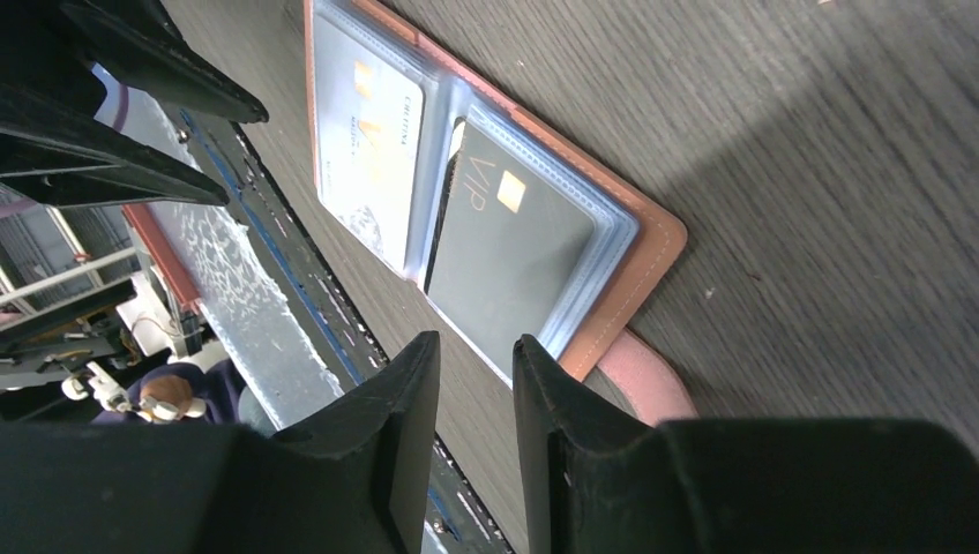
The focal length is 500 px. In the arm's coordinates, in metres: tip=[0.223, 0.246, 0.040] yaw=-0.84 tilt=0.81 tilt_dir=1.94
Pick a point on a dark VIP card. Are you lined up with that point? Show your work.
Dark VIP card: pixel (515, 231)
Spot straight below the gripper: (525, 307)
Offset right in the image: about -0.005 m
Offset up in the image: about 0.027 m
Image right, in the arm's axes = (cos(yaw), sin(yaw)) = (cos(-0.84), sin(-0.84)) = (0.667, -0.745)
Image up, in the arm's axes = (-sin(yaw), cos(yaw)) = (0.745, 0.667)
Move = offset right * image right + offset up * image up = -0.005 * (0.667, -0.745) + 0.027 * (0.745, 0.667) = (0.017, 0.022) m
New position = tip + move = (0.223, 0.246) + (0.017, 0.022) = (0.240, 0.268) m
Distance to move = sqrt(0.017^2 + 0.022^2) = 0.028 m
Lined up (within 0.02 m)? 0.028 >= 0.02, so no
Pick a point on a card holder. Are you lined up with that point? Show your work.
Card holder: pixel (542, 264)
Spot straight below the gripper: (525, 307)
Offset right in the image: about 0.006 m
Offset up in the image: about 0.020 m
Image right, in the arm's axes = (cos(yaw), sin(yaw)) = (cos(-0.84), sin(-0.84)) = (0.667, -0.745)
Image up, in the arm's axes = (-sin(yaw), cos(yaw)) = (0.745, 0.667)
Move = offset right * image right + offset up * image up = 0.006 * (0.667, -0.745) + 0.020 * (0.745, 0.667) = (0.019, 0.009) m
New position = tip + move = (0.223, 0.246) + (0.019, 0.009) = (0.242, 0.255) m
Distance to move = sqrt(0.019^2 + 0.009^2) = 0.021 m
Lined up (within 0.02 m)? 0.021 >= 0.02, so no
